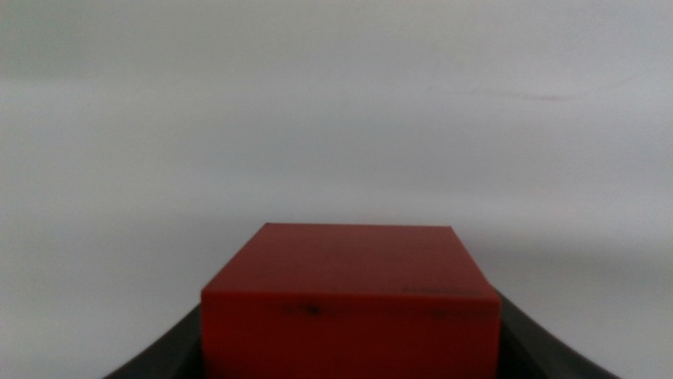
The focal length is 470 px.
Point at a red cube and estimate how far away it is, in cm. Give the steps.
Pixel: (352, 290)
Edges: (201, 301), (500, 301)
Apparent span = 500 - 201 = 299 px
Real span: about 5.9 cm
Distance from the camera = focal length * real span / apparent span = 470 * 5.9 / 299 = 9.3 cm
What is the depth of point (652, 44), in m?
0.16
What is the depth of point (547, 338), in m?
0.09
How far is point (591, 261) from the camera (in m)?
0.16
